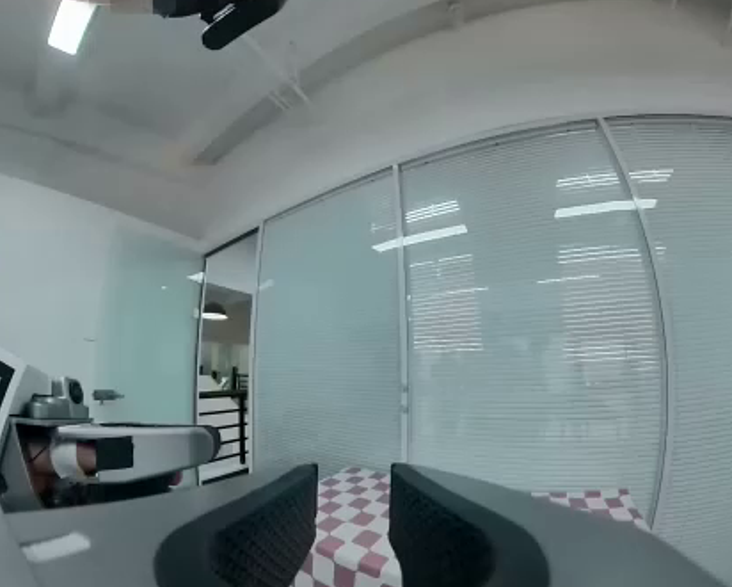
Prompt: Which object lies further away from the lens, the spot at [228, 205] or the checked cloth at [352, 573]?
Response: The spot at [228, 205].

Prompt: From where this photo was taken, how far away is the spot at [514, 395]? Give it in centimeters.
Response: 92.7 centimeters.

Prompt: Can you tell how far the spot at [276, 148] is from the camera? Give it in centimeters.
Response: 214.8 centimeters.

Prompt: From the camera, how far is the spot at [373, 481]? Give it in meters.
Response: 0.965 meters.

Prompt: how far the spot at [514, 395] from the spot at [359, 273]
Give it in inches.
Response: 36.7 inches.

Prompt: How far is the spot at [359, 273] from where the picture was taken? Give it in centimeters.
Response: 142.1 centimeters.

